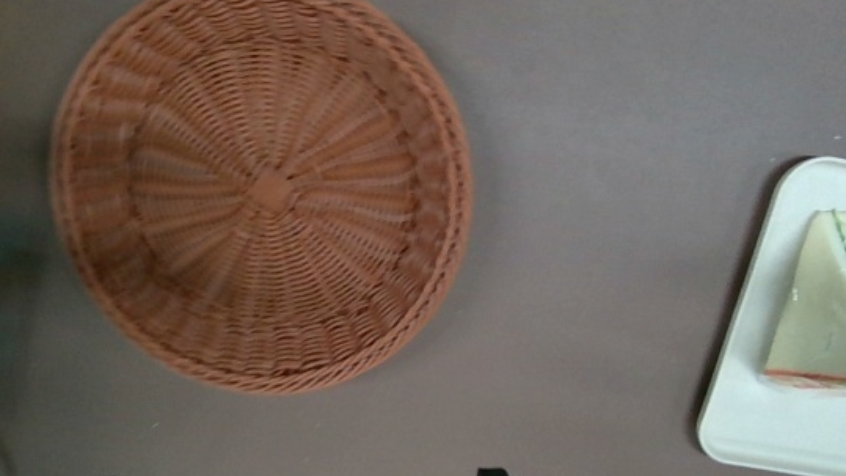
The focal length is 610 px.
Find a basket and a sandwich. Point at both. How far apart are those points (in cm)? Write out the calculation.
Basket: at (262, 157), depth ≈ 45.5 cm
Sandwich: at (831, 341), depth ≈ 46.7 cm
Offset across the image ≈ 45.7 cm
Depth offset = 46.7 - 45.5 = 1.2 cm
Straight-line distance = √(offset across the image² + depth offset²) = √(45.7² + 1.2²) = 45.7 cm
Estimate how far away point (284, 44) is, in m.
0.435
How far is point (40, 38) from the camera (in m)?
0.448
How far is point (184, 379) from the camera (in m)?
0.513
